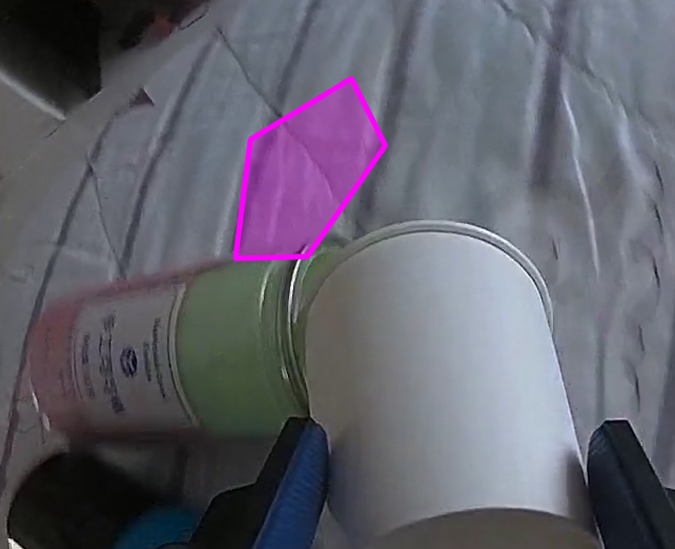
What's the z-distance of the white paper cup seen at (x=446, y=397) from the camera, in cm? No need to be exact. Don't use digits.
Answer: twelve centimetres
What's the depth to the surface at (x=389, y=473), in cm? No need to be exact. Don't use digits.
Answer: eleven centimetres
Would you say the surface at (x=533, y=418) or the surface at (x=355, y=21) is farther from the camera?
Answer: the surface at (x=355, y=21)
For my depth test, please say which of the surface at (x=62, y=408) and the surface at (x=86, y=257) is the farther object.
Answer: the surface at (x=86, y=257)
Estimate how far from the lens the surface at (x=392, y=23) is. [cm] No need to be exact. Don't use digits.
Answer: twenty-nine centimetres
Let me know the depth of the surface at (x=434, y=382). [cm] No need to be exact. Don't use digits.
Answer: twelve centimetres
